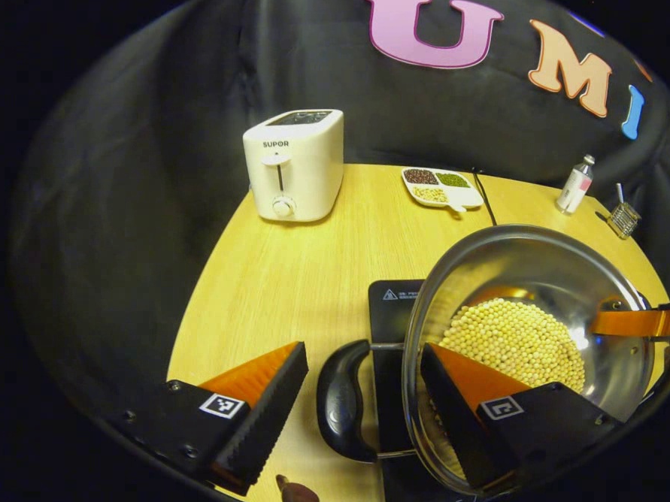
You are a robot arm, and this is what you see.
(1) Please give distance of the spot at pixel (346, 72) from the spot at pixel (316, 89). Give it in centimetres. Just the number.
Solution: 8.6
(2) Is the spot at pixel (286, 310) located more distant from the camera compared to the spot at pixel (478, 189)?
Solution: no
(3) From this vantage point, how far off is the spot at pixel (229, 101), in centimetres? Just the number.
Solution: 43.6
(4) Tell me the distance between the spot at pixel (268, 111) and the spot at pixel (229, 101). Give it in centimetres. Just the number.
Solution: 10.9
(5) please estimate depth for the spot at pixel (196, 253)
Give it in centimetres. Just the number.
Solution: 46.6
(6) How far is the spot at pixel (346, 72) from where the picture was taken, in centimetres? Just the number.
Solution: 40.7
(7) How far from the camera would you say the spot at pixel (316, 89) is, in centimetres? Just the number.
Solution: 45.3
